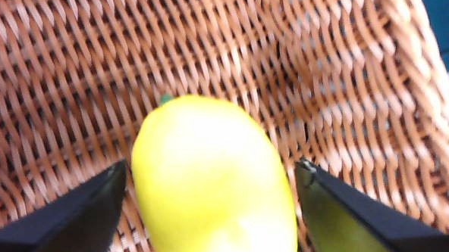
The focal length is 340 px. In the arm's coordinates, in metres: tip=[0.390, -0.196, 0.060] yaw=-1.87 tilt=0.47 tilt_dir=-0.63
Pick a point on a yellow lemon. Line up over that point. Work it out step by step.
Yellow lemon: pixel (214, 192)
Going straight down, the gripper lands at: (214, 183)
Error right in the image: about -0.002 m
Error up in the image: about -0.001 m
Image right, in the arm's axes = (cos(yaw), sin(yaw)) = (cos(-1.87), sin(-1.87)) = (-0.295, -0.956)
Image up, in the arm's axes = (-sin(yaw), cos(yaw)) = (0.956, -0.295)
Move = error right * image right + error up * image up = -0.002 * (-0.295, -0.956) + (-0.001) * (0.956, -0.295) = (0.000, 0.002) m
Goal = tip + move = (0.390, -0.196) + (0.000, 0.002) = (0.390, -0.194) m
Length of the move = sqrt(0.000^2 + 0.002^2) = 0.002 m
Lined up before the move (within 0.02 m)? 0.002 < 0.02, so yes
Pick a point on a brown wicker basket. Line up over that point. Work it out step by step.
Brown wicker basket: pixel (190, 32)
Going straight down, the gripper lands at: (214, 183)
Error right in the image: about -0.004 m
Error up in the image: about 0.068 m
Image right, in the arm's axes = (cos(yaw), sin(yaw)) = (cos(-1.87), sin(-1.87)) = (-0.295, -0.956)
Image up, in the arm's axes = (-sin(yaw), cos(yaw)) = (0.956, -0.295)
Move = error right * image right + error up * image up = -0.004 * (-0.295, -0.956) + 0.068 * (0.956, -0.295) = (0.066, -0.016) m
Goal = tip + move = (0.390, -0.196) + (0.066, -0.016) = (0.456, -0.212) m
Length of the move = sqrt(0.066^2 + (-0.016)^2) = 0.068 m
Lined up before the move (within 0.02 m)? 0.068 >= 0.02, so no
